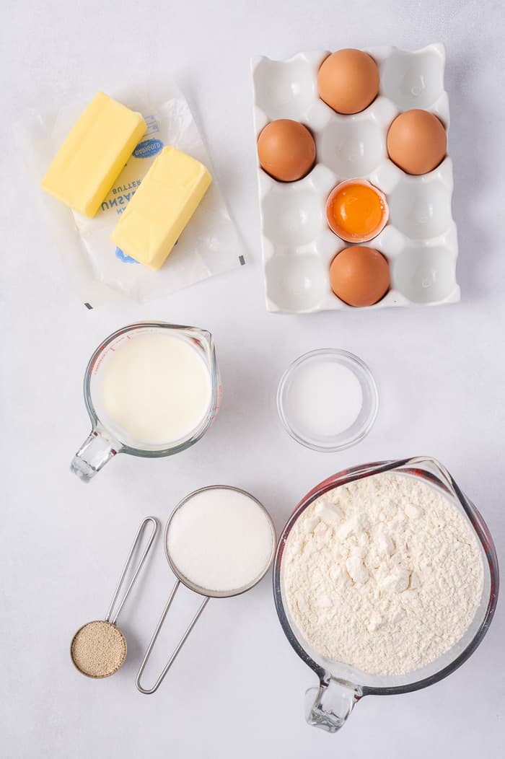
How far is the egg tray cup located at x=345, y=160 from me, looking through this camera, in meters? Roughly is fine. The camera is 0.67 m from the egg tray cup located at x=345, y=160.
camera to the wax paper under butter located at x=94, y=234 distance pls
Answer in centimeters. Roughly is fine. About 68 cm.
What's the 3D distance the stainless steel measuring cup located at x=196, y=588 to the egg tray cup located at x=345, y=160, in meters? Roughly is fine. roughly 0.33 m
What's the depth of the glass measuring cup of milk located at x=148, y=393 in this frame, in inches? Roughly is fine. The camera is 25 in from the glass measuring cup of milk located at x=148, y=393.
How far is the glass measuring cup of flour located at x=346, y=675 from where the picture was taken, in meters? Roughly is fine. Close to 0.59 m.
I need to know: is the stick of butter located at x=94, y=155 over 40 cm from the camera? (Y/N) Y
